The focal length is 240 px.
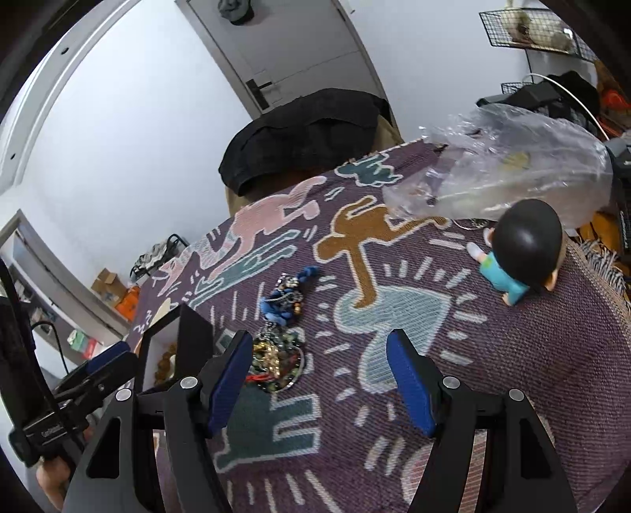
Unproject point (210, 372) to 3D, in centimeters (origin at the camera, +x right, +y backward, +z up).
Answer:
(-4.2, -8.2, -3.9)

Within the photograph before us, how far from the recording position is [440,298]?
0.20 m

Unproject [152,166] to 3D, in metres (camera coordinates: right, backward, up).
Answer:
(-1.251, -1.378, 0.785)

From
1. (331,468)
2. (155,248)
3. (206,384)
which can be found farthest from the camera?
(155,248)

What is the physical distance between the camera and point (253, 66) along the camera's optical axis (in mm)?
1089

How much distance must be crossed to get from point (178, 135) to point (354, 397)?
1834 mm

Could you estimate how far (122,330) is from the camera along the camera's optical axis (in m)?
2.14

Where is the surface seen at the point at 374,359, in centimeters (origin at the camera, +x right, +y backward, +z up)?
(4.7, -19.7, -7.6)

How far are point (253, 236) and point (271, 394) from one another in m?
0.30

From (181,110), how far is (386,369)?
5.989 ft

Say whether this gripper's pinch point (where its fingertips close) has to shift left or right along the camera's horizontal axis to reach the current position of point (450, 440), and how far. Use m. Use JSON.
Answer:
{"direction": "right", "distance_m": 0.035}

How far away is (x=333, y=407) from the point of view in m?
0.18

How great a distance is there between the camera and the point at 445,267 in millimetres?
222

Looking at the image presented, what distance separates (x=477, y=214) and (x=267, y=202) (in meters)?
0.38

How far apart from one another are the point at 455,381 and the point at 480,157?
0.22 m

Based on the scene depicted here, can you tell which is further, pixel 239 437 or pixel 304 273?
pixel 304 273

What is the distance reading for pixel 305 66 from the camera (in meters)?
1.14

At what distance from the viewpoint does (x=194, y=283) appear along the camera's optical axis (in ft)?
1.44

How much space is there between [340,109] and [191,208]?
1.58 metres

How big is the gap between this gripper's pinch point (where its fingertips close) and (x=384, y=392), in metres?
0.09

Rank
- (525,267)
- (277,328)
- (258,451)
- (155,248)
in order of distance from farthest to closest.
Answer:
(155,248)
(277,328)
(258,451)
(525,267)

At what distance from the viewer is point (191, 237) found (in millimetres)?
1843

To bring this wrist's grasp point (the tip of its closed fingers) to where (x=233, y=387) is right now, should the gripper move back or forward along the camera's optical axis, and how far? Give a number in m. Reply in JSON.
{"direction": "back", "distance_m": 0.045}

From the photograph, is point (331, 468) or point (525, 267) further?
point (331, 468)

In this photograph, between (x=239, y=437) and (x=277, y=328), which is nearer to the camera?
(x=239, y=437)

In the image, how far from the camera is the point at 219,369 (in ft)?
0.27

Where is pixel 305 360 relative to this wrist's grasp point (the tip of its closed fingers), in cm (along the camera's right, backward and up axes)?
(-1.5, -9.7, -5.0)
